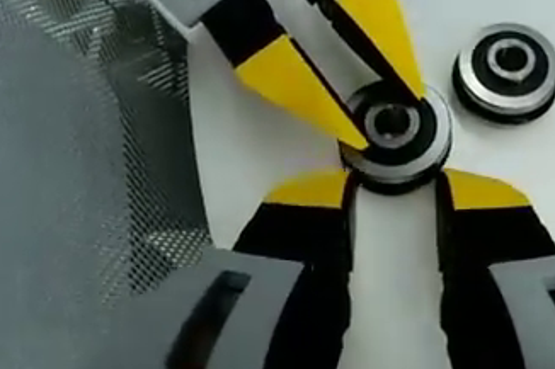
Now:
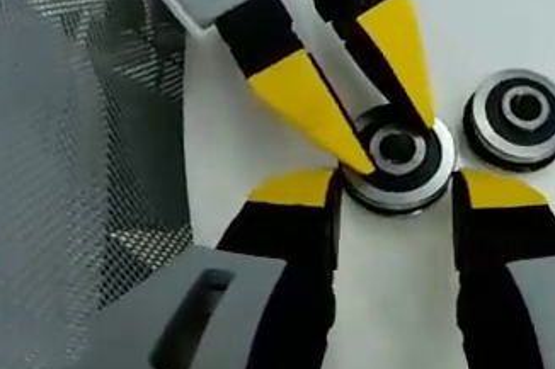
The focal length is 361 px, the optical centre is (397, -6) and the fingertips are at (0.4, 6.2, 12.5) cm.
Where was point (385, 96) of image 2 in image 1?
[376, 71]
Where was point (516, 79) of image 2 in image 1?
[501, 32]
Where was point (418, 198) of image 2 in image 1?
[417, 169]
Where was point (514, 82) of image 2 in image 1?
[499, 36]
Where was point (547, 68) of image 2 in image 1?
[535, 20]
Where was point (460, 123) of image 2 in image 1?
[449, 81]
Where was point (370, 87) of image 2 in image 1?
[361, 64]
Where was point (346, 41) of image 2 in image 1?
[332, 22]
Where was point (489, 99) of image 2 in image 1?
[475, 54]
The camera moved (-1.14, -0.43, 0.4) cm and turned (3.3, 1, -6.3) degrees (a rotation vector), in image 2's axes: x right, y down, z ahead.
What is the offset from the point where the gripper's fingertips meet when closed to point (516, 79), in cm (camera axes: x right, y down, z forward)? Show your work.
Same point in image 1: (501, 32)
Lens distortion: too large to triangulate
Estimated depth ≈ 14.1 cm
Right of the camera ≈ 5.0 cm
Down from the camera ≈ 3.5 cm
From the fingertips = (right, down, depth) − fingertips = (5.0, 3.5, 14.1) − (0.4, 6.2, 12.5) = (4.6, -2.7, 1.6) cm
Between the fingers? no
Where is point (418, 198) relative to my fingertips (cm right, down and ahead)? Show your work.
Same point in image 1: (417, 169)
Lens distortion: too large to triangulate
Estimated depth ≈ 10.5 cm
Right of the camera ≈ 0.7 cm
Down from the camera ≈ 6.7 cm
From the fingertips = (right, down, depth) − fingertips = (0.7, 6.7, 10.5) − (0.4, 6.2, 12.5) = (0.3, 0.5, -2.0) cm
Between the fingers? yes
